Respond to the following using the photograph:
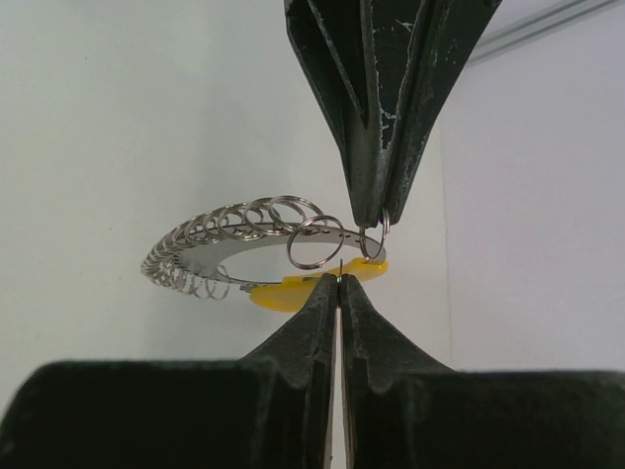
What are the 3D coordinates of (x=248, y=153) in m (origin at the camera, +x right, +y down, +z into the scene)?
(-0.065, -0.083, 0.446)

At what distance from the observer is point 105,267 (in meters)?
0.32

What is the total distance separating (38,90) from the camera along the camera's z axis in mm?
311

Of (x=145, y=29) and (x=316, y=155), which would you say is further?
(x=316, y=155)

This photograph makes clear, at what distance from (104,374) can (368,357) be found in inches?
2.09

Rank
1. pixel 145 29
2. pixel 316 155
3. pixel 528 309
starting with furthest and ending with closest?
pixel 528 309, pixel 316 155, pixel 145 29

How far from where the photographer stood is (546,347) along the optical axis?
60.6 cm

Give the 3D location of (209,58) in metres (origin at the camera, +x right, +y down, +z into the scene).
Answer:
(-0.102, -0.174, 0.429)

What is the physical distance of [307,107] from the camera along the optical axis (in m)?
0.53

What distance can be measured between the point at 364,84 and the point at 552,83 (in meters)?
0.73

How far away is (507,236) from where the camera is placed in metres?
0.69

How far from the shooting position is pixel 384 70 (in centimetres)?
11.1

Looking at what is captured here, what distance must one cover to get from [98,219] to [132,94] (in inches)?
4.39

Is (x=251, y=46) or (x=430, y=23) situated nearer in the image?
(x=430, y=23)

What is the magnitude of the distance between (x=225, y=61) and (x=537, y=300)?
1.807 feet

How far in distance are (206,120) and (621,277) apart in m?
0.58

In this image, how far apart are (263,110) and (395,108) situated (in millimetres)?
377

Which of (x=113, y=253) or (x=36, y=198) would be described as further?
(x=113, y=253)

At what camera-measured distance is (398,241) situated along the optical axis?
634 mm

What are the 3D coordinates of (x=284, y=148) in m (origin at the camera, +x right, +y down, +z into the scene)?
(-0.031, -0.097, 0.487)

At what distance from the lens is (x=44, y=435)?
0.03 m

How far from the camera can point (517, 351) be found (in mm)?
633

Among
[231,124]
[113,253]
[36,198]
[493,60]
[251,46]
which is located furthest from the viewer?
[493,60]
